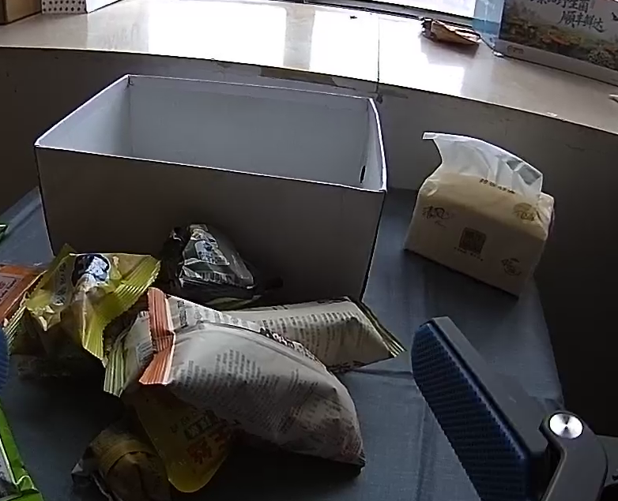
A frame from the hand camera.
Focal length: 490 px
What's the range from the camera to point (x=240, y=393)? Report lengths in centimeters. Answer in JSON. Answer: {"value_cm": 23.4}
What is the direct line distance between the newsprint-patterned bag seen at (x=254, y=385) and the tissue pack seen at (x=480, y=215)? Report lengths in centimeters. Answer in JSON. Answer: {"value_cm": 29.2}
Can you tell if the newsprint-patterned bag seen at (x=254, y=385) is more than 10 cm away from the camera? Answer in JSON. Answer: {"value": true}
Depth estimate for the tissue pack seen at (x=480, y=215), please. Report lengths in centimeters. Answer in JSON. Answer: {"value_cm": 44.0}
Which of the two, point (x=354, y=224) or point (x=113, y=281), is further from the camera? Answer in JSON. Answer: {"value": "point (x=354, y=224)"}
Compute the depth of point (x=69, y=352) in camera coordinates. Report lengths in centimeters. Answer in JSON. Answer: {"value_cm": 30.0}
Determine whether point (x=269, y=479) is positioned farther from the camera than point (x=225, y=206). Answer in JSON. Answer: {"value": false}
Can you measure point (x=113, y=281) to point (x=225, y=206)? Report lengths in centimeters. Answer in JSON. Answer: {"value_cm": 10.8}
